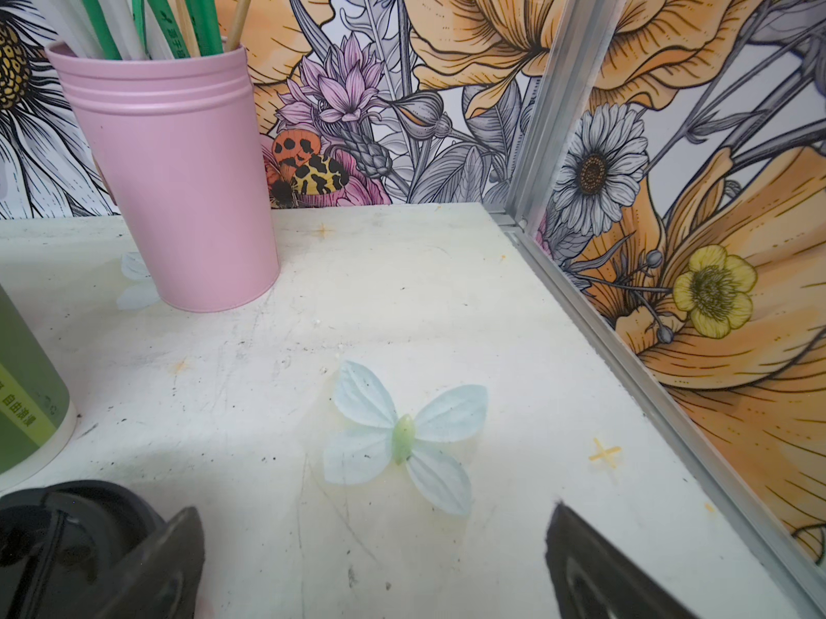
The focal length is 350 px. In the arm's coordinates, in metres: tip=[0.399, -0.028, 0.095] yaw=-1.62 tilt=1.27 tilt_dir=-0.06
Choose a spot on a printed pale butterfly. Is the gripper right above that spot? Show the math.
Printed pale butterfly: pixel (403, 439)
Going straight down, the gripper lands at: (364, 600)
Gap right in the picture: about 0.022 m
Gap up in the picture: about 0.075 m
Picture right, in the arm's axes = (cos(yaw), sin(yaw)) = (cos(-1.62), sin(-1.62)) = (-0.049, -0.999)
Picture up, in the arm's axes = (-sin(yaw), cos(yaw)) = (0.999, -0.049)
Move = gap right * picture right + gap up * picture up = 0.022 * (-0.049, -0.999) + 0.075 * (0.999, -0.049) = (0.074, -0.026) m
Goal = tip + move = (0.399, -0.028) + (0.074, -0.026) = (0.473, -0.054) m
Length of the move = sqrt(0.074^2 + (-0.026)^2) = 0.078 m
Lined up (within 0.02 m)? 0.078 >= 0.02, so no
